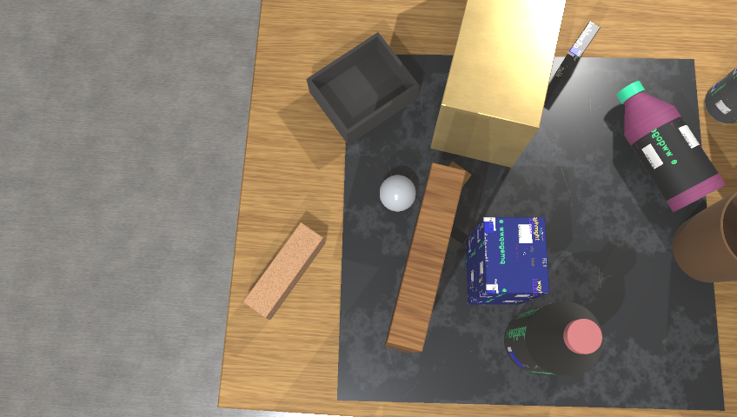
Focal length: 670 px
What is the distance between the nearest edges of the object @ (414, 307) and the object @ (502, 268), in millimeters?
33
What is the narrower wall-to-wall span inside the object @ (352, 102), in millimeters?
76
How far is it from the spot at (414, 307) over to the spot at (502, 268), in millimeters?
140
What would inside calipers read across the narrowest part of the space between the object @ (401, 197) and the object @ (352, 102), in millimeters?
67
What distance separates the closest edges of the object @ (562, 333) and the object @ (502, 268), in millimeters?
10
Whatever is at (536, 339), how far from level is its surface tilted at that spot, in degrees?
60
